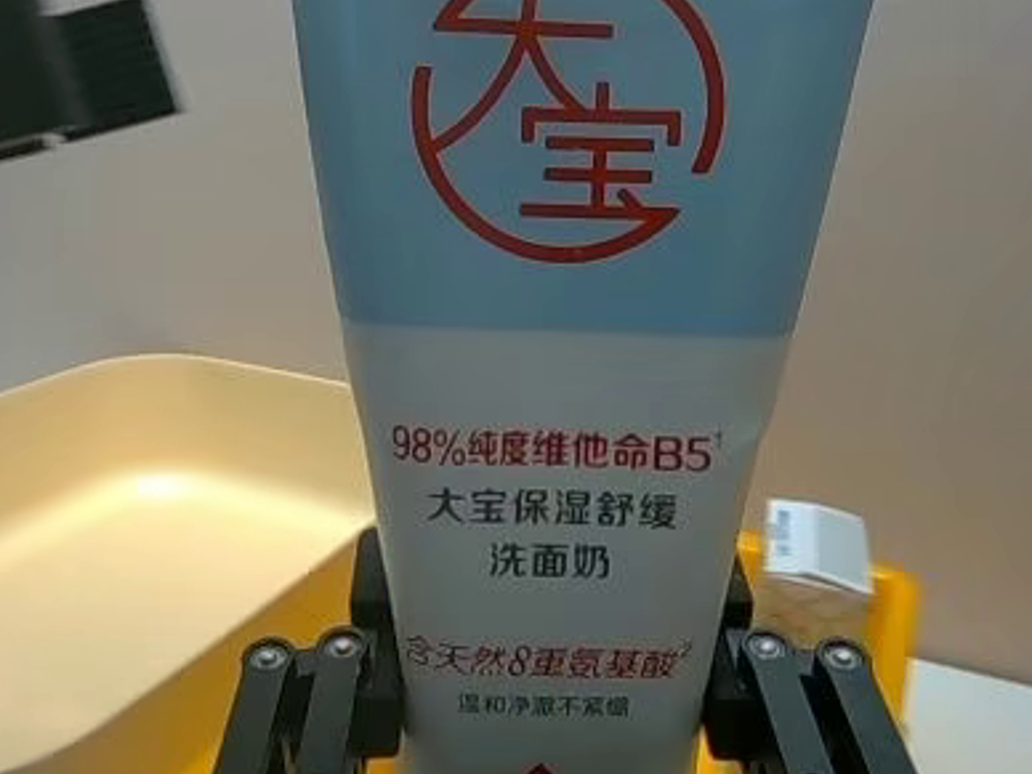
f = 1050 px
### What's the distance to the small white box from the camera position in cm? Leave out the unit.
34.0

